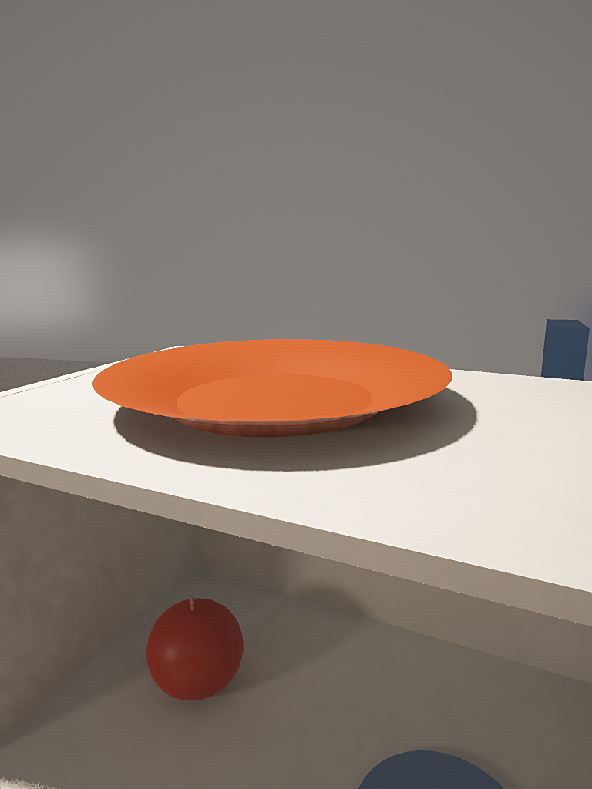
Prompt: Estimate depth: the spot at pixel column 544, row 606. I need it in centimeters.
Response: approximately 15.3 centimetres

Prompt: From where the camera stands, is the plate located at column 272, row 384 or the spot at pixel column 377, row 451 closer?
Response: the spot at pixel column 377, row 451

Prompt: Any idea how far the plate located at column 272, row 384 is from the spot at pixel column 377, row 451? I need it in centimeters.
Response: approximately 11.5 centimetres

